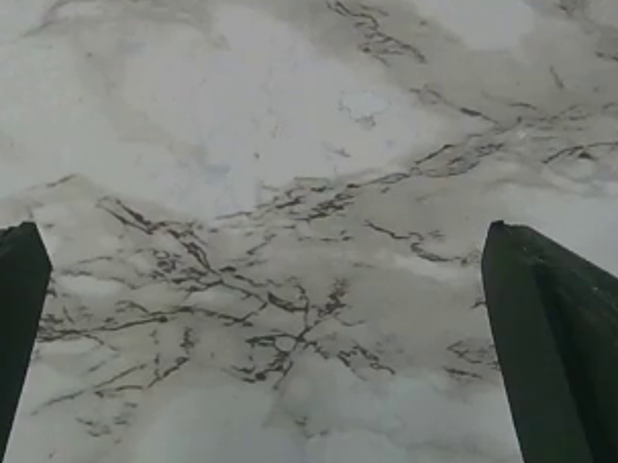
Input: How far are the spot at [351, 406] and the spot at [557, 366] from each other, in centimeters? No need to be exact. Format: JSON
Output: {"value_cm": 10}
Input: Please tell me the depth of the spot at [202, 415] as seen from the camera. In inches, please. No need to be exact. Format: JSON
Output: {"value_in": 8}
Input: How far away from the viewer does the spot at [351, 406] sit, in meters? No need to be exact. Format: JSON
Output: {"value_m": 0.21}
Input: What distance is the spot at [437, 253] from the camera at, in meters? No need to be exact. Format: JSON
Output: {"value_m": 0.23}
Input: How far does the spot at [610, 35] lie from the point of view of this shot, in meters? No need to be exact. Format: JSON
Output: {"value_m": 0.26}
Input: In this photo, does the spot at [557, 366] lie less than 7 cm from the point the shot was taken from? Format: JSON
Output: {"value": false}
